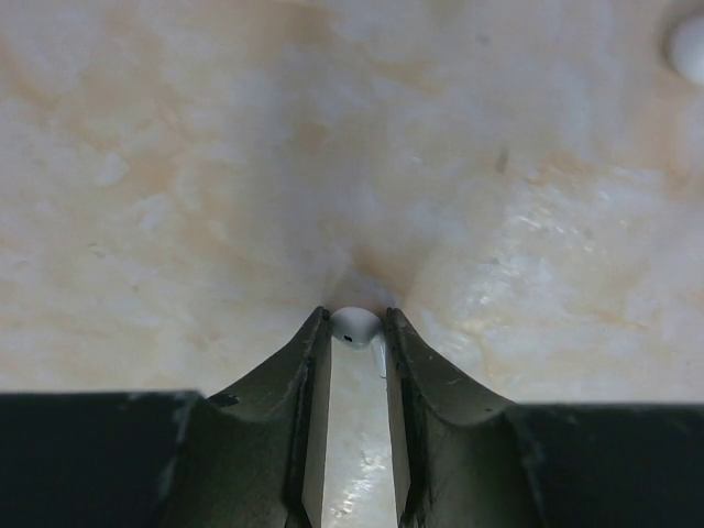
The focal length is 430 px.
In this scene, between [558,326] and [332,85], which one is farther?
[558,326]

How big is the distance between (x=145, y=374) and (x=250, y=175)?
92mm

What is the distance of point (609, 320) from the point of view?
149mm

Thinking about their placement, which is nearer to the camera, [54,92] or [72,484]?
[72,484]

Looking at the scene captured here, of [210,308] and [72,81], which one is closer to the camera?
[72,81]

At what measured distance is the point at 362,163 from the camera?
0.428 ft

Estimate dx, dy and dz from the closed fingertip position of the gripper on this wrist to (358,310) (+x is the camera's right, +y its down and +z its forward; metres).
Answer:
(-0.001, -0.003, 0.001)

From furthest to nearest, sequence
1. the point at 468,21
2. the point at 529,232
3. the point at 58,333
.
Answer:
1. the point at 58,333
2. the point at 529,232
3. the point at 468,21

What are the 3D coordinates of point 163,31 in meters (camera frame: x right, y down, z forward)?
(-0.054, -0.065, 0.118)

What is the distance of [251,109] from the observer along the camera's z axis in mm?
125

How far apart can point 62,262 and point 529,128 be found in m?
0.159

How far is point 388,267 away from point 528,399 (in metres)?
0.078

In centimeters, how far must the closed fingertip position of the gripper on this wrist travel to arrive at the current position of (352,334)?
0.7

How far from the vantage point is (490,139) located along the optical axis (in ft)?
0.414

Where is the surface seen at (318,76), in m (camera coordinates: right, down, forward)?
(-0.011, -0.053, 0.121)

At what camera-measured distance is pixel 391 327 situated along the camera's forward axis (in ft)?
0.421

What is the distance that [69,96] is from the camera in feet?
0.411

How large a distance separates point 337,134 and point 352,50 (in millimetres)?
23

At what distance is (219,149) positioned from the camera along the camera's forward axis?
0.130 meters

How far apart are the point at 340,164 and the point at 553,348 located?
100mm

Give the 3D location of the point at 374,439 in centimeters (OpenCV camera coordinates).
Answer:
(0.7, 7.2, 17.5)

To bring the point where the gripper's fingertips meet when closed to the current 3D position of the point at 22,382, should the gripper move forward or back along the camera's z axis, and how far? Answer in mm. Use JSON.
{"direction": "forward", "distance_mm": 21}

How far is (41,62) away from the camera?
0.122 meters

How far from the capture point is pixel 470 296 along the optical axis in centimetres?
14.7

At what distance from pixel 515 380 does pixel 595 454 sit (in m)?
0.140

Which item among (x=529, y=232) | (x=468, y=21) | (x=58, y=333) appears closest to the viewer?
(x=468, y=21)

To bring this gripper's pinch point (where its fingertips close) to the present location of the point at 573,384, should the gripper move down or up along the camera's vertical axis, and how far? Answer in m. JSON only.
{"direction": "down", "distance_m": 0.026}
